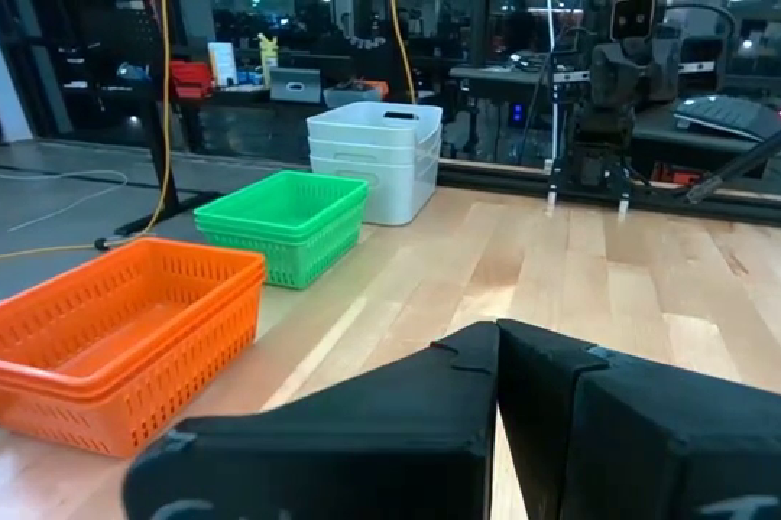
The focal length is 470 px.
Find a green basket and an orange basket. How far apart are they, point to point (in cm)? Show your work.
Green basket: pixel (294, 211), depth ~ 58.1 cm
Orange basket: pixel (110, 341), depth ~ 36.5 cm
Difference across the image ~ 14.6 cm
Depth difference = 58.1 - 36.5 = 21.6 cm
Total distance = sqrt(difference across the image**2 + depth difference**2) = sqrt(14.6**2 + 21.6**2) = 26.1 cm
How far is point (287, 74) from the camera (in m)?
2.043
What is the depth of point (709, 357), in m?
0.419
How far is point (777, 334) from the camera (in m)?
0.455
